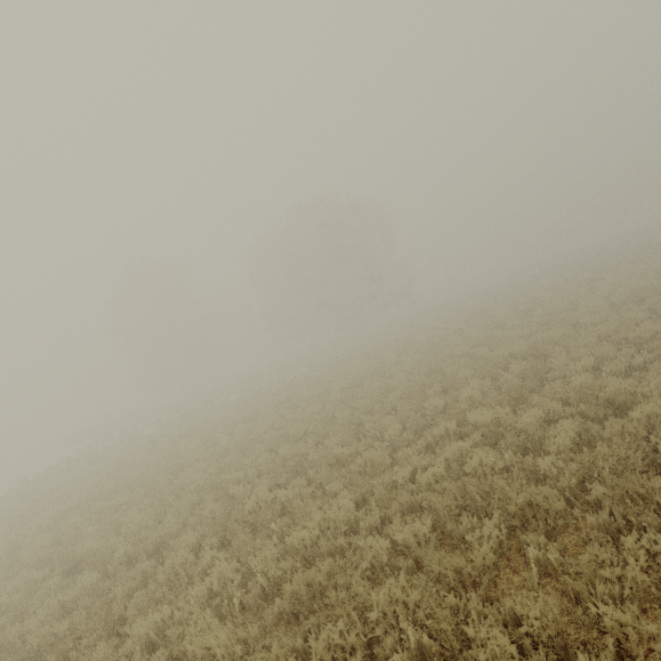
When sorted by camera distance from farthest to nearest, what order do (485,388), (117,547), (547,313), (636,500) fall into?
(547,313), (485,388), (117,547), (636,500)

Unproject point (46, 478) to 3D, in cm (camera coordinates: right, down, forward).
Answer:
(-1599, 834, 2023)

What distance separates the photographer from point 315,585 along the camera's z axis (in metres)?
4.79

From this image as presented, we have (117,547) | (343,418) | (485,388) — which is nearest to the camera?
(117,547)

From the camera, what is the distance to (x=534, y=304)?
19.5 m

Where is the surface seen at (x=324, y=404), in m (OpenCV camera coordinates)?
(-0.26, 3.10, 15.31)

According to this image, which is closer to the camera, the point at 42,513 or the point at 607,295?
the point at 42,513

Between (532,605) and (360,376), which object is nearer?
(532,605)

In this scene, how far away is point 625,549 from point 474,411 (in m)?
4.48

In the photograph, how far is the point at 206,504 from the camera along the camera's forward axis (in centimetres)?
852

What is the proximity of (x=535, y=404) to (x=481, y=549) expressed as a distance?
4.31 metres

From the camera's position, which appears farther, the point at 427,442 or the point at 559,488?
the point at 427,442

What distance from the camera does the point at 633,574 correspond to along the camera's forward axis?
362cm

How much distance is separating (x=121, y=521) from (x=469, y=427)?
30.2ft

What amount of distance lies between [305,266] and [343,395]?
30977mm
